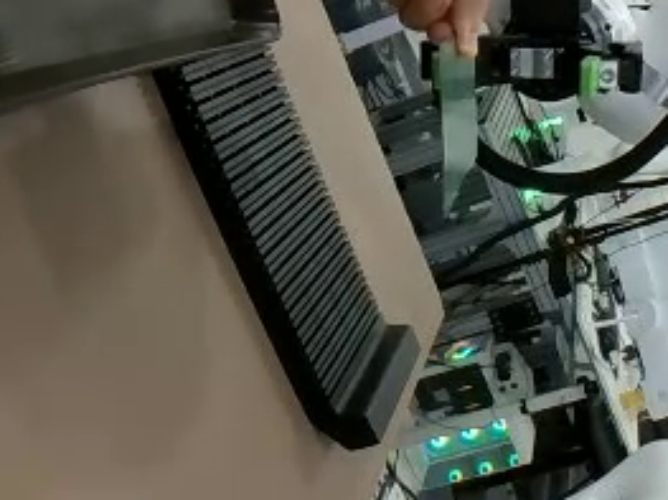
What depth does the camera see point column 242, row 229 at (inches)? The range from the camera to point column 242, row 229 is 27.3 inches.
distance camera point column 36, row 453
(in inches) From where the picture was taken, point column 36, row 453 is about 17.7 inches away.
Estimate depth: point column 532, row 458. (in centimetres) From where the picture was taken, point column 532, row 458 is about 312.0 centimetres away.
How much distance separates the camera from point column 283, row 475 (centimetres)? From where the picture was taken, point column 283, row 475 is about 66.9 centimetres away.
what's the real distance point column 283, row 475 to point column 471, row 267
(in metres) Measured in 3D, the distance from point column 283, row 475 to point column 471, row 267 is 1.944 metres.
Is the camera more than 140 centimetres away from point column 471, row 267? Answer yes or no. Yes.
